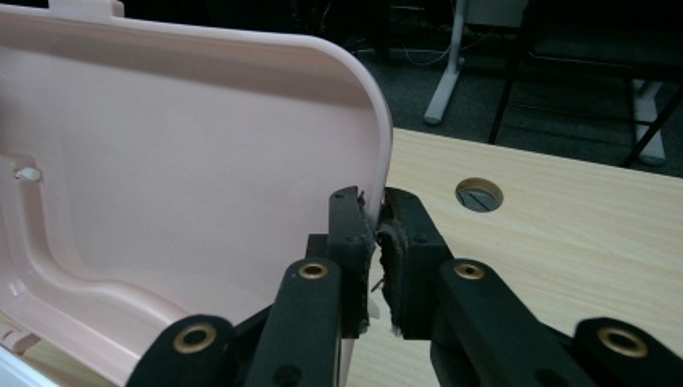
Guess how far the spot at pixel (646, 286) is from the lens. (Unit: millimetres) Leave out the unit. 296
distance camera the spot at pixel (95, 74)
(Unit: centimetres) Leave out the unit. 17.3
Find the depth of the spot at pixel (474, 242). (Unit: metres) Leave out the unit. 0.339
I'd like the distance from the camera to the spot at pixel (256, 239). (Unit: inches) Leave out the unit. 5.9
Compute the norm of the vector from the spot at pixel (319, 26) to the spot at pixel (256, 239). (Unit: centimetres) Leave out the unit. 183.9
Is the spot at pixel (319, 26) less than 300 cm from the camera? yes
